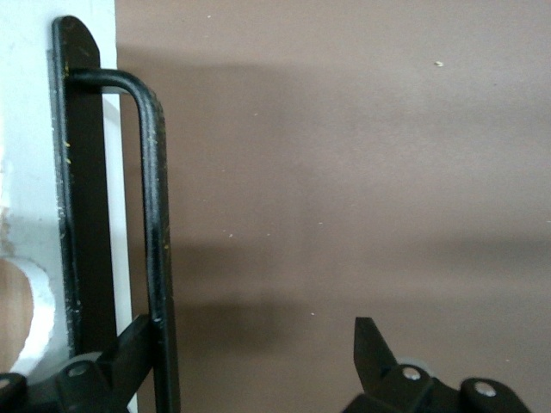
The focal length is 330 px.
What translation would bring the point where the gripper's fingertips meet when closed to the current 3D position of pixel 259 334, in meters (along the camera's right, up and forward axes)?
(-0.006, -0.047, 0.129)

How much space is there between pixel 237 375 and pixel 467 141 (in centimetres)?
28.4

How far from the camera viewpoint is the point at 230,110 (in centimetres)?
28.4

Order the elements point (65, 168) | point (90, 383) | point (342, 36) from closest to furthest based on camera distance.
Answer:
1. point (90, 383)
2. point (65, 168)
3. point (342, 36)

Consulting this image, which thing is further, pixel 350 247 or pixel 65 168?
pixel 350 247

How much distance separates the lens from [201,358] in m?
0.30

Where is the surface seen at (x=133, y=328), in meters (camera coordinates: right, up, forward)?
(-0.060, -0.049, 0.137)

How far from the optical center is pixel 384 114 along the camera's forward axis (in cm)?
28.1

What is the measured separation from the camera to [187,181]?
0.29 m

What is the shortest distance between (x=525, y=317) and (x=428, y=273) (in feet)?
0.30

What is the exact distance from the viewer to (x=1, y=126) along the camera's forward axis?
0.379 feet

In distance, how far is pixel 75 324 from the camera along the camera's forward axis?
13.5cm

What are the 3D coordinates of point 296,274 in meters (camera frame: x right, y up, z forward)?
(0.016, -0.055, 0.290)

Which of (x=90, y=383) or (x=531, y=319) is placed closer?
(x=90, y=383)

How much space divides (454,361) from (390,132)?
208 millimetres

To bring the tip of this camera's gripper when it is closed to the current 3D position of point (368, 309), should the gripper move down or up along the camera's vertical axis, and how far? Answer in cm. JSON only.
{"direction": "down", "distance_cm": 2.4}

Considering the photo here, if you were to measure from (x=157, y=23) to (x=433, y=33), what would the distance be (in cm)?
23.3

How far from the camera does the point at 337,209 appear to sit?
0.29m

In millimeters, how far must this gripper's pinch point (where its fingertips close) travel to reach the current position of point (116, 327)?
71

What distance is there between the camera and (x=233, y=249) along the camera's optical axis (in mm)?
290

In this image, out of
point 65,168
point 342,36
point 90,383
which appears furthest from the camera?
point 342,36

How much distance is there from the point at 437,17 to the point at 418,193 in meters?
0.15

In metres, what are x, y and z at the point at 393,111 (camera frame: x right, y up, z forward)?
(0.097, 0.083, 0.280)

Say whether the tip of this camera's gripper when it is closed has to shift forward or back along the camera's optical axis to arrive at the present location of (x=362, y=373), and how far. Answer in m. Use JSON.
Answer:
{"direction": "back", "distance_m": 0.029}

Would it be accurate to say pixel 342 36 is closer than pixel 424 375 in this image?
No

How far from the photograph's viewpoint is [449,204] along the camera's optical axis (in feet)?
0.93

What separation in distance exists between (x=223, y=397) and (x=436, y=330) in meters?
0.20
